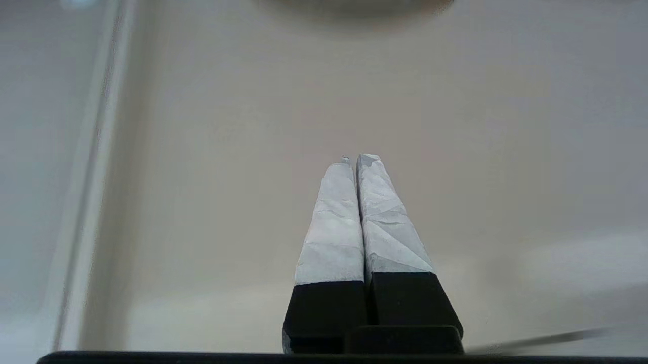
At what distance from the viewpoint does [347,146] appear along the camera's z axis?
28.5cm
